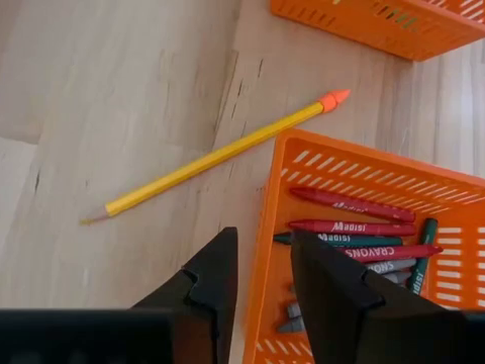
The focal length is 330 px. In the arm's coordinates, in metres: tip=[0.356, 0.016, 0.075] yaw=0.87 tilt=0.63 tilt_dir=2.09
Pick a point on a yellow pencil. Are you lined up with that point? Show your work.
Yellow pencil: at (221, 151)
Where the gripper would land if it went straight down: (220, 250)
Gap right in the image ~ -0.002 m
Gap up in the image ~ 0.056 m
Image right, in the arm's axes = (cos(yaw), sin(yaw)) = (cos(0.87), sin(0.87)) = (0.645, 0.764)
Image up, in the arm's axes = (-sin(yaw), cos(yaw)) = (-0.764, 0.645)
Move = gap right * image right + gap up * image up = -0.002 * (0.645, 0.764) + 0.056 * (-0.764, 0.645) = (-0.044, 0.035) m
Goal = tip + move = (0.356, 0.016) + (-0.044, 0.035) = (0.312, 0.051) m
Distance to move = sqrt((-0.044)**2 + 0.035**2) = 0.056 m
Lined up (within 0.02 m)? 0.056 >= 0.02, so no
